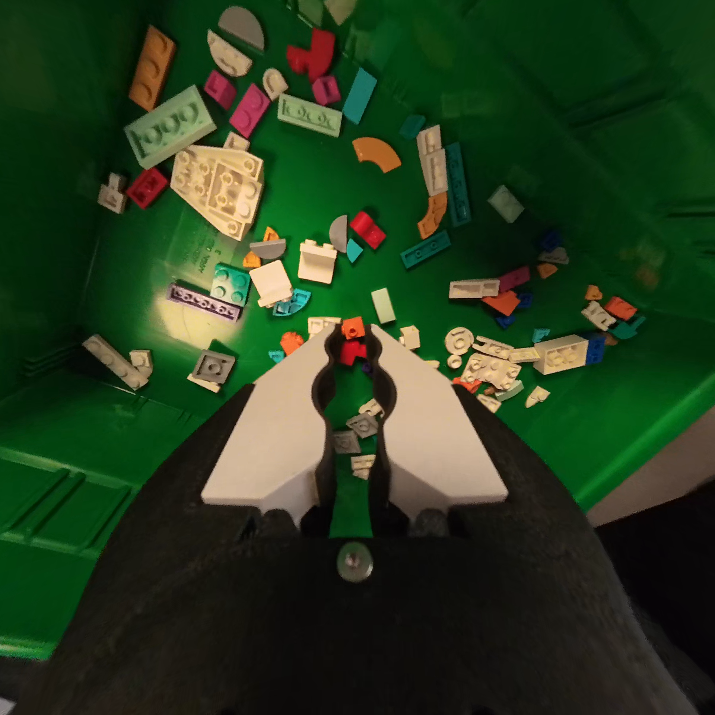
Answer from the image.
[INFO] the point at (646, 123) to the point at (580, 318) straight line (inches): 4.5
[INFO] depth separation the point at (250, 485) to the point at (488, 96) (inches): 1.2
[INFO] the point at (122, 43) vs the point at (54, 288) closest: point at (122, 43)
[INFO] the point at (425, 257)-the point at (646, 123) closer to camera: point at (646, 123)
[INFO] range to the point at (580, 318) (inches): 6.7
